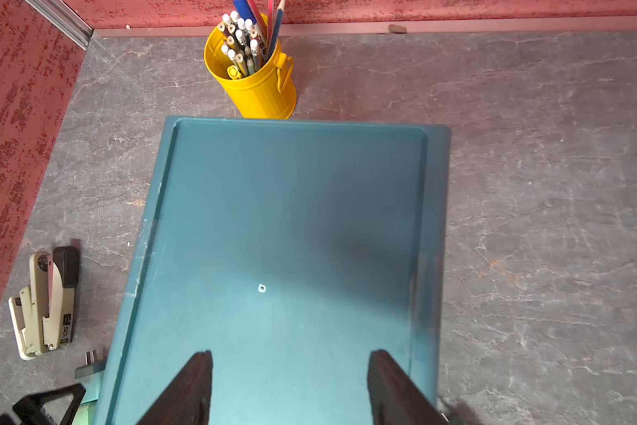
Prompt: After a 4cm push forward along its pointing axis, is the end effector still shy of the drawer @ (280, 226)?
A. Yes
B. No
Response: A

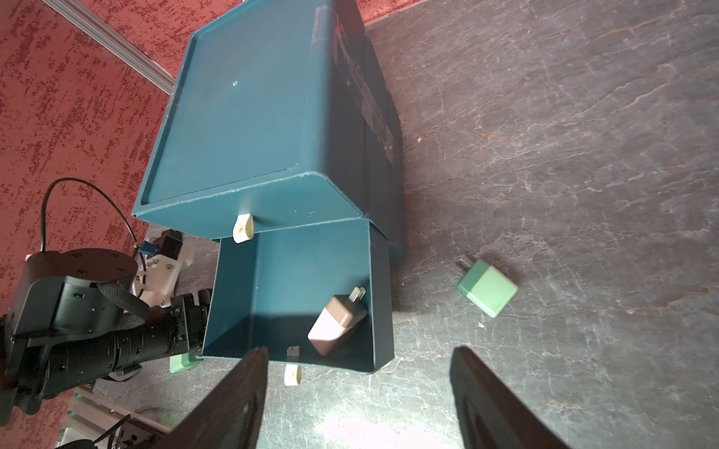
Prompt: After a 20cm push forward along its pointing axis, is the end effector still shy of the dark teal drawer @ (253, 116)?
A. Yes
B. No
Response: B

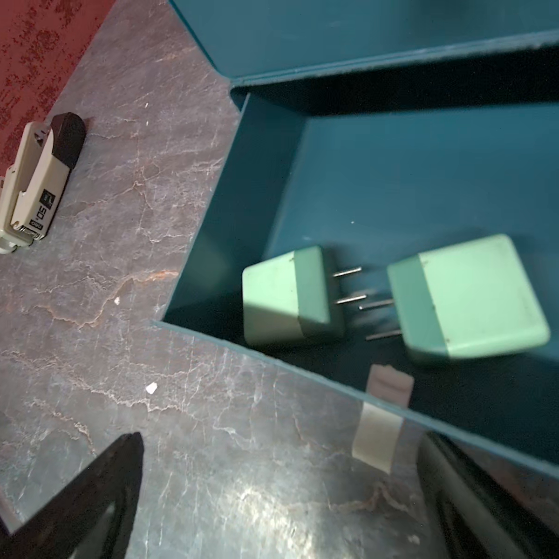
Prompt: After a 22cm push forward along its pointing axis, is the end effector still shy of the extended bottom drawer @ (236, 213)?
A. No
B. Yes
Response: A

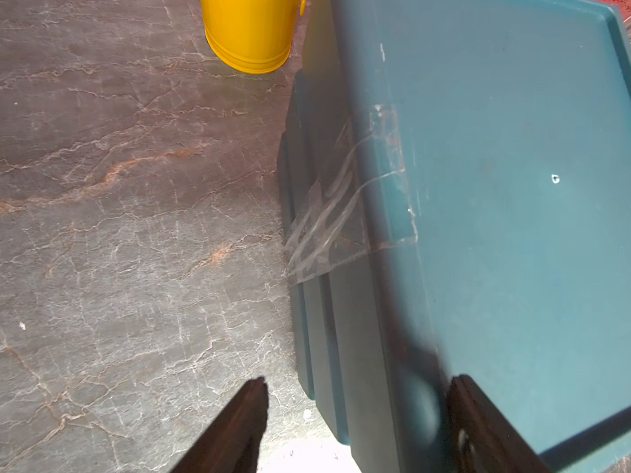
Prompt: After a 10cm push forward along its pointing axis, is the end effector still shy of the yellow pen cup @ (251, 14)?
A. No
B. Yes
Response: B

